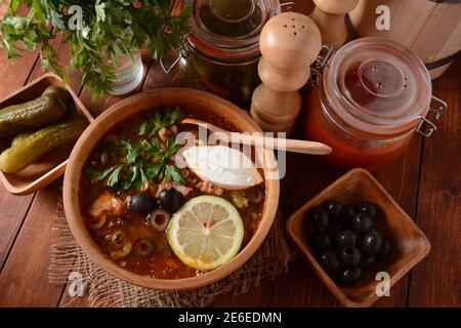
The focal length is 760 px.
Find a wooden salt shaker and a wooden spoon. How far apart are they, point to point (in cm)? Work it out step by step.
Wooden salt shaker: at (284, 70), depth ≈ 64.3 cm
Wooden spoon: at (264, 139), depth ≈ 66.7 cm
Gap in the image plane ≈ 6.0 cm
Depth gap = 66.7 - 64.3 = 2.4 cm
Distance = sqrt(gap in the image plane^2 + depth gap^2) = sqrt(6.0^2 + 2.4^2) = 6.5 cm
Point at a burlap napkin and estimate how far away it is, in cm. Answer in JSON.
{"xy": [149, 297], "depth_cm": 67.8}
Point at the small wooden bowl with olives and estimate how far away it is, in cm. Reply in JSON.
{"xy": [358, 239], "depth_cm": 67.6}
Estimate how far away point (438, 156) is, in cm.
75.2
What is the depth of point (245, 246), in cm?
66.1
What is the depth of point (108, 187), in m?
0.687
